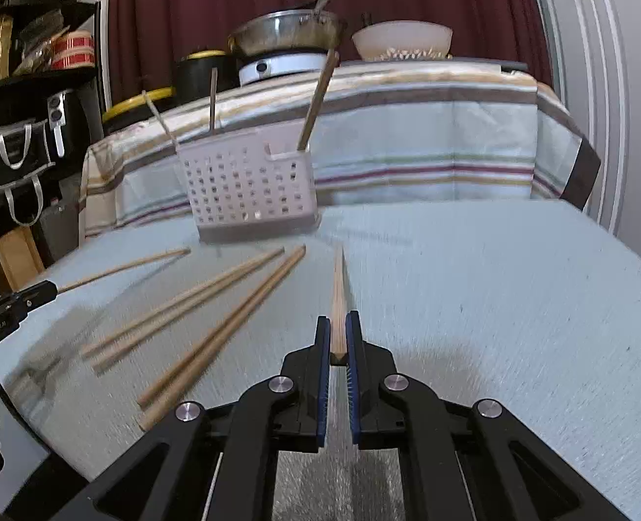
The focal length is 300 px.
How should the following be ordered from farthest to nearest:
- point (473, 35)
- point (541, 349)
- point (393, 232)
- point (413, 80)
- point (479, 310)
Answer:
point (473, 35)
point (413, 80)
point (393, 232)
point (479, 310)
point (541, 349)

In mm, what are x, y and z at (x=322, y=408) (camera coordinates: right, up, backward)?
(0, -38, -70)

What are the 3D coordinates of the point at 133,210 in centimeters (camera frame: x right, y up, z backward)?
(-50.7, 13.0, -68.9)

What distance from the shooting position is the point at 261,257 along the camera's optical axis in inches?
13.20

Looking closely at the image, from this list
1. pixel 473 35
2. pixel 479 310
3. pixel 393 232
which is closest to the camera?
pixel 479 310

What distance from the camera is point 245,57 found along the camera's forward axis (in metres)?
0.620

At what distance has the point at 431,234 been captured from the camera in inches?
12.92

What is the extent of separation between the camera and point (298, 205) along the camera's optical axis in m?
0.386

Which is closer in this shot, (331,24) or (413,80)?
(413,80)

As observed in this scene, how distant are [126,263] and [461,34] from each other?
115.4cm

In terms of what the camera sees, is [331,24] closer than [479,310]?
No

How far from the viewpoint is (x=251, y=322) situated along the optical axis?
0.235 meters

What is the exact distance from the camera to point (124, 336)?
0.236m

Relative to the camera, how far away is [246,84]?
64.2 cm

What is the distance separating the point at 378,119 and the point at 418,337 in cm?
42.0

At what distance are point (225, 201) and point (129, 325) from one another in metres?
0.212

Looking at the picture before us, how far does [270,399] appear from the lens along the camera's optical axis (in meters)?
0.069

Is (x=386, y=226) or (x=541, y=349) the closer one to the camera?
(x=541, y=349)

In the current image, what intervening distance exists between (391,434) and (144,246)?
1.676ft

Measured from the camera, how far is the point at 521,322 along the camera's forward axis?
17.8 cm

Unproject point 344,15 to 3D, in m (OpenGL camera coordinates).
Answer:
(0.072, 0.859, -0.793)

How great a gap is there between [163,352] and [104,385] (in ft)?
0.204

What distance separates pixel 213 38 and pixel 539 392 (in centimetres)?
138.0
